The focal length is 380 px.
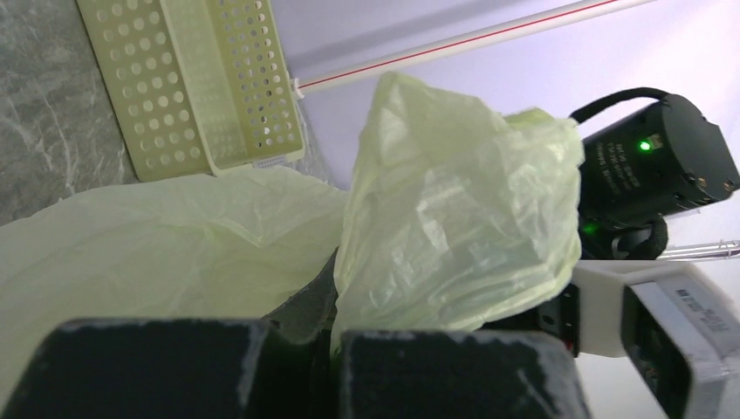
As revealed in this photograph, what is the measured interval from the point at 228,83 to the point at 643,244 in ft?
1.56

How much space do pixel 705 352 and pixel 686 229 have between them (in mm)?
987

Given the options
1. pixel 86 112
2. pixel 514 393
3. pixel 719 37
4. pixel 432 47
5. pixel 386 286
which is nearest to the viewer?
pixel 514 393

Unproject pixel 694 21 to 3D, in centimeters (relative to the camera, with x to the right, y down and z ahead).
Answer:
(55.2, -32.3, 63.3)

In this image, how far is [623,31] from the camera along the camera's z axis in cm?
65.1

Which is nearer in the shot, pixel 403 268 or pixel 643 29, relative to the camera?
pixel 403 268

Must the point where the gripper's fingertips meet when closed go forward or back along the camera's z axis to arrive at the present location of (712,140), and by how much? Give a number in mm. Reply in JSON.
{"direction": "forward", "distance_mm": 34}

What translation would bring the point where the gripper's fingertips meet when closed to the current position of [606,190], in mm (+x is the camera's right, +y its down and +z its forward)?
(129, -28, 45)

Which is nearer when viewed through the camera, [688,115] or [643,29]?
[688,115]

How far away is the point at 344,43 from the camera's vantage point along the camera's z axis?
71.6cm

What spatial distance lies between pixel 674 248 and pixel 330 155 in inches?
32.88

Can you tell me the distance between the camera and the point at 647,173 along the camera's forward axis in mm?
177

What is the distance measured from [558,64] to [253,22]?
1.793ft

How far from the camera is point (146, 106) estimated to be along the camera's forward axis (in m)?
0.30

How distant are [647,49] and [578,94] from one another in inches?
5.01

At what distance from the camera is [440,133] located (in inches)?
3.25

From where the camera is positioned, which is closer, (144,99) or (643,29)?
(144,99)

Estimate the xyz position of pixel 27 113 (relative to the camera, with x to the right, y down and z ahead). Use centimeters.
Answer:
(-23.2, -6.7, 25.3)

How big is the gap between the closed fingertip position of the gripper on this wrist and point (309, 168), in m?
0.60

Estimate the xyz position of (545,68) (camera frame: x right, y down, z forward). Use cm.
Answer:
(33.1, -26.8, 70.0)

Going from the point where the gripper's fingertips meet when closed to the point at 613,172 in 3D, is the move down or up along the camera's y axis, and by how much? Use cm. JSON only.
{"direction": "up", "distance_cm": 3.7}

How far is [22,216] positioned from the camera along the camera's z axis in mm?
240

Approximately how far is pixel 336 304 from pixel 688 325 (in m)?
0.13

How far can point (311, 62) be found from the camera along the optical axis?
0.74 m

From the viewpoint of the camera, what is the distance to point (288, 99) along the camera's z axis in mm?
482

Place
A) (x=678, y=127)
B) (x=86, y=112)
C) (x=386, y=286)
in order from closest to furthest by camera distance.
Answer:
(x=386, y=286) < (x=678, y=127) < (x=86, y=112)

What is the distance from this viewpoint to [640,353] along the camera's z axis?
155 mm
